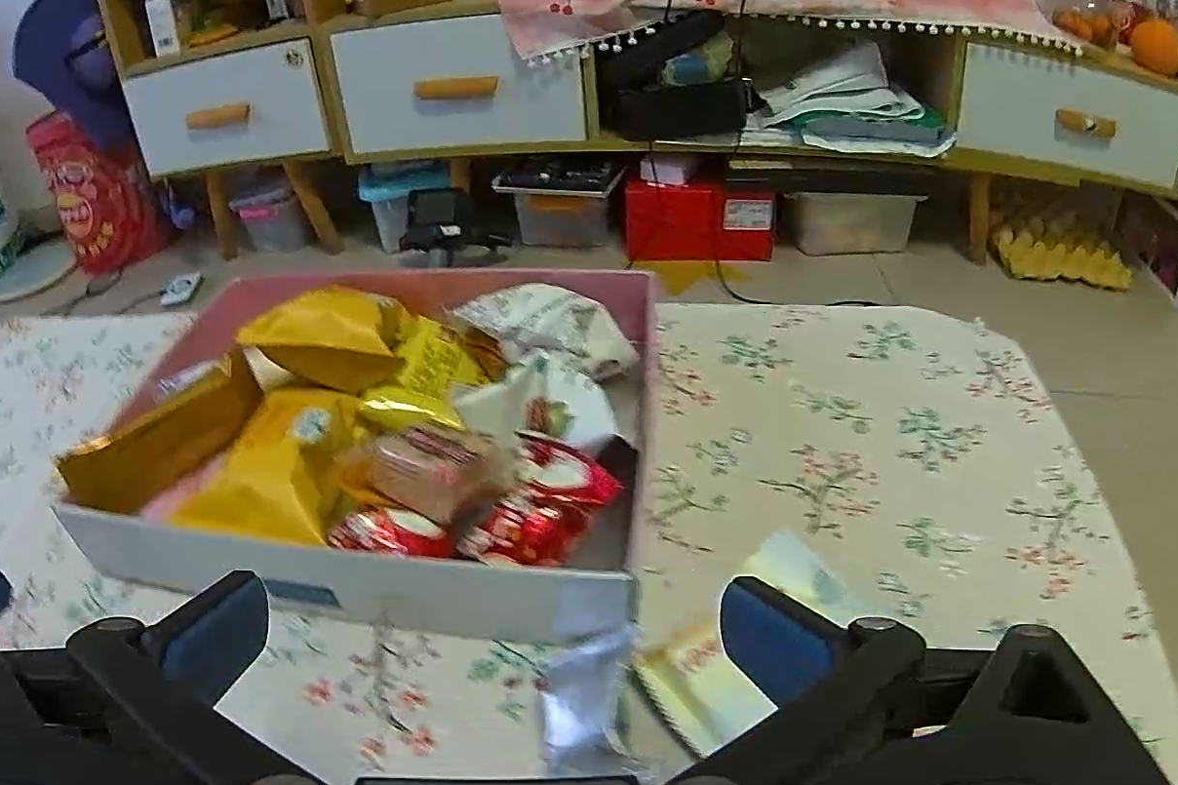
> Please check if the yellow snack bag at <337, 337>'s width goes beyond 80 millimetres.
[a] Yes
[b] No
b
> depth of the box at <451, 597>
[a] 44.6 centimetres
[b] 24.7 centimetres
b
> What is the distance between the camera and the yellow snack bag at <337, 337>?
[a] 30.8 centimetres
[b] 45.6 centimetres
a
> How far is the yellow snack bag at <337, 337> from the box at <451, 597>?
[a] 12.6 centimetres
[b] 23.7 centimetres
a
